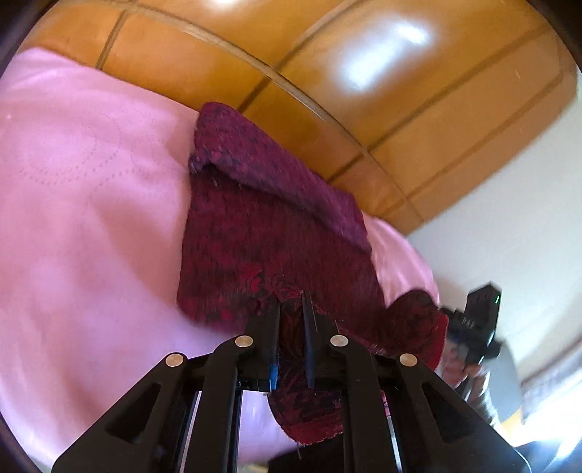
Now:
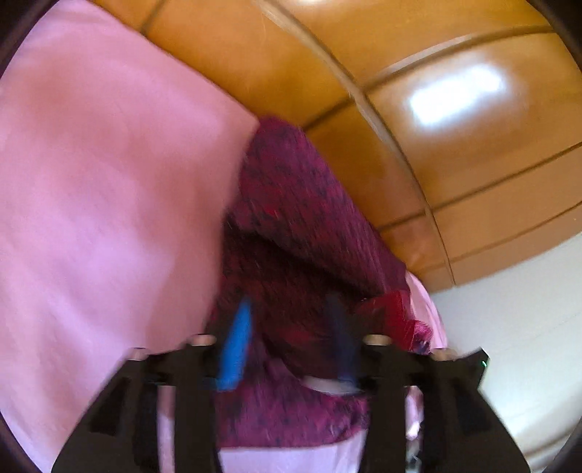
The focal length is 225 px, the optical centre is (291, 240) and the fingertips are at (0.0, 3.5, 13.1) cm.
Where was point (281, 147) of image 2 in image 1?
[217, 117]
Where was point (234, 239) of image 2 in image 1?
[197, 175]
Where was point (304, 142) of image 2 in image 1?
[234, 112]
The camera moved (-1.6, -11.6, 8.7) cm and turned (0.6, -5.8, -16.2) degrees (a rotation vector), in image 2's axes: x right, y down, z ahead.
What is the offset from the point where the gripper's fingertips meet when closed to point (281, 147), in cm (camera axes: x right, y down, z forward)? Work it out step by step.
Same point in image 1: (217, 117)
Lens distortion: too large to triangulate
Depth by eye ≈ 23.8 cm
Right of the camera ≈ -1.1 cm
Down from the camera ≈ -10.5 cm
Offset = (right, down, depth) − fingertips = (-1.1, -10.5, 23.8) − (0.0, 3.5, 13.1) = (-1.1, -14.0, 10.7) cm
Would closing now pinch that exact spot? no
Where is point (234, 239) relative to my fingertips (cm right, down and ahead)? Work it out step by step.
Same point in image 1: (197, 175)
Lens distortion: too large to triangulate
Depth by eye ≈ 19.8 cm
Right of the camera = (x − centre x) × depth / focal length = (234 − 291) × 19.8 / 225 = -5.0 cm
Down from the camera = (y − centre y) × depth / focal length = (239 − 240) × 19.8 / 225 = -0.1 cm
Offset = (right, down, depth) − fingertips = (-5.0, -0.1, 19.8) − (0.0, 3.5, 13.1) = (-5.0, -3.6, 6.7) cm
Would closing now pinch that exact spot? no
